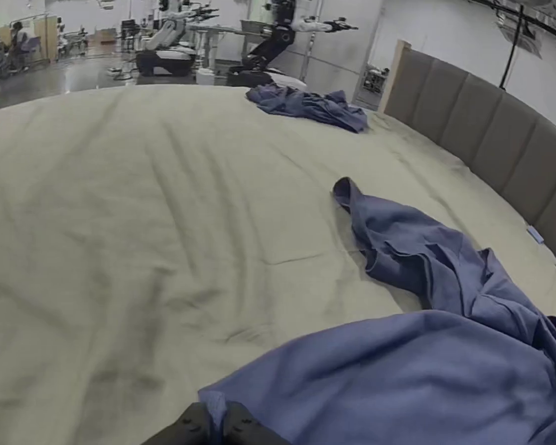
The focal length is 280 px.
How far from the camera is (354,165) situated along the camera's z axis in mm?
485

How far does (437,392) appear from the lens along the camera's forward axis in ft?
0.459

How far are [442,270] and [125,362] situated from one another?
27.0 cm

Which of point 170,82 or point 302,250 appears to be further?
point 170,82

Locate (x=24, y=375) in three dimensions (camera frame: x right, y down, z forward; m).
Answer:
(-0.135, 0.078, 0.092)

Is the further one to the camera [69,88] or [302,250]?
[69,88]

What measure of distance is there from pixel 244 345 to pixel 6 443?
5.88 inches

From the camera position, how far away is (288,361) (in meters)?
0.137

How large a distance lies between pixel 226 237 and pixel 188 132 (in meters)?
0.264

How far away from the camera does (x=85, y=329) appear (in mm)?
129

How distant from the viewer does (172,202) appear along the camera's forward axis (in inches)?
10.14

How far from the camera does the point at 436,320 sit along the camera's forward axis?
181mm

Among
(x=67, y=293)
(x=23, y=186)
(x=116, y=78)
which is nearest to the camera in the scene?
(x=67, y=293)

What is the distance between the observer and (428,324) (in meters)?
0.179

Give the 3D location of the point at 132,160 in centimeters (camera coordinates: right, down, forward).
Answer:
(-17.2, -8.4, 31.4)

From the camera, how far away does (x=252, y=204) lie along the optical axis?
0.288m

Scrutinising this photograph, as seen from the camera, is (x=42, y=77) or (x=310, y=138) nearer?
(x=310, y=138)

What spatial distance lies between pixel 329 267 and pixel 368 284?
0.039 meters

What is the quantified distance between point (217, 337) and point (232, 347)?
0.036ft

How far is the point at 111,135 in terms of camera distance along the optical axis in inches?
14.69

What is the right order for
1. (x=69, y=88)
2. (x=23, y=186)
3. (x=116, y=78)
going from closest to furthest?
(x=23, y=186) < (x=69, y=88) < (x=116, y=78)

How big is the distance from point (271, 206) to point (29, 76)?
6.128 m

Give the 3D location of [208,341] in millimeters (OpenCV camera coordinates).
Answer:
(-39, 69, 151)
